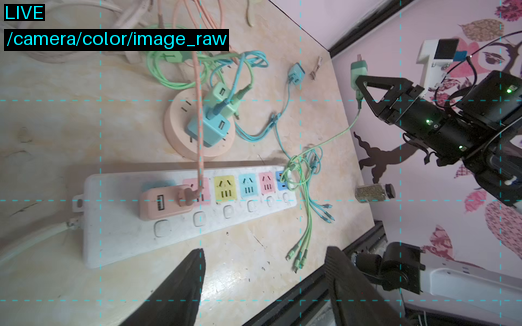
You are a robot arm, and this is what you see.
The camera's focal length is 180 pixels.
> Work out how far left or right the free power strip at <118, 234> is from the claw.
left: 13.7 centimetres
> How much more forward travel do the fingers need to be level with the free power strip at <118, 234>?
approximately 6.3 centimetres
